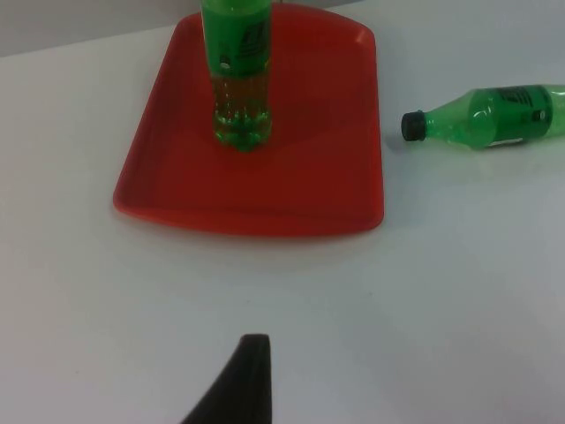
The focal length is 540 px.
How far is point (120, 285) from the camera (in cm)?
46.1
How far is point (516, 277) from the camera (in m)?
0.48
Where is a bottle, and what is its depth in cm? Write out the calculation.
Position in the image: (489, 117)
Edge pixels: (481, 89), (486, 147)
Size in the image = sqrt((486 - 481)^2 + (147 - 89)^2) = 58 px
Physical size ≈ 5.9 cm
Depth = focal length * physical size / size in the image = 540 * 5.9 / 58 = 54.9 cm
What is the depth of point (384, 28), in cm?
73.9
